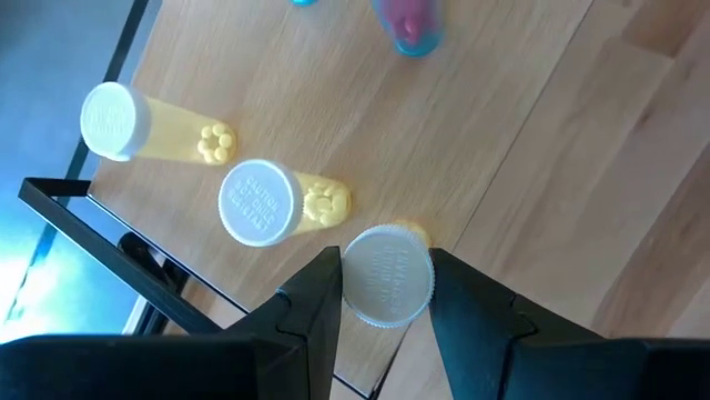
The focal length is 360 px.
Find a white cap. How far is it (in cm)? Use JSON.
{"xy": [388, 266], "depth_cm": 9.5}
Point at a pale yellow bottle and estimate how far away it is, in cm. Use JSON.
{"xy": [134, 126], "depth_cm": 12.7}
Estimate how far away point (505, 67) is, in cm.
14.3
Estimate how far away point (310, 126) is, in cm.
16.9
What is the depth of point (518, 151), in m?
0.276
